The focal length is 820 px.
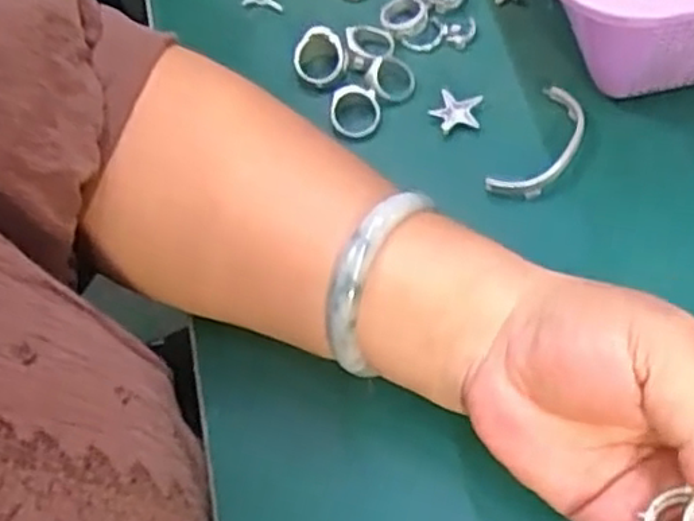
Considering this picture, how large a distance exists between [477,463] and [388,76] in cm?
19.6

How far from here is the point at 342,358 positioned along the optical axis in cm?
28.5

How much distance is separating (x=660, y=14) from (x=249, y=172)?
16.1 cm

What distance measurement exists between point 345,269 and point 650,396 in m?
0.11

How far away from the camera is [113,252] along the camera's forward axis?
32.0 centimetres

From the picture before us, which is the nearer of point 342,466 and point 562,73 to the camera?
point 342,466

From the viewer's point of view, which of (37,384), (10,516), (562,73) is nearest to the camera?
(10,516)

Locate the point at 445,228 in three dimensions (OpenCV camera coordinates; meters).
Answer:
(0.034, -0.011, 0.282)

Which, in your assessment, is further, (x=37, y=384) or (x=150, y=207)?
(x=150, y=207)

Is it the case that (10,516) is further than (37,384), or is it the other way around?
(37,384)

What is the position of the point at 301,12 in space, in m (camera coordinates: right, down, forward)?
(-0.022, -0.126, 0.440)

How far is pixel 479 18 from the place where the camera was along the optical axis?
0.42 meters

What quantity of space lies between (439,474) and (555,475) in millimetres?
60

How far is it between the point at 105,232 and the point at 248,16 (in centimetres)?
17.9

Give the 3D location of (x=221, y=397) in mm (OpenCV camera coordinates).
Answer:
(-49, 55, 328)

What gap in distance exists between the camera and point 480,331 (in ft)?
0.84

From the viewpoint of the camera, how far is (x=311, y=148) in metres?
0.31

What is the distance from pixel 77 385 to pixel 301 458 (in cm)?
10.7

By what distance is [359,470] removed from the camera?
1.003ft

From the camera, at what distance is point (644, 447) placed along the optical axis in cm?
24.7

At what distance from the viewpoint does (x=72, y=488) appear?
0.694 ft

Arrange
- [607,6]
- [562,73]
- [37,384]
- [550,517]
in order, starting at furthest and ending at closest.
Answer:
[562,73] → [607,6] → [550,517] → [37,384]

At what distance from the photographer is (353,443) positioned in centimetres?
31.2
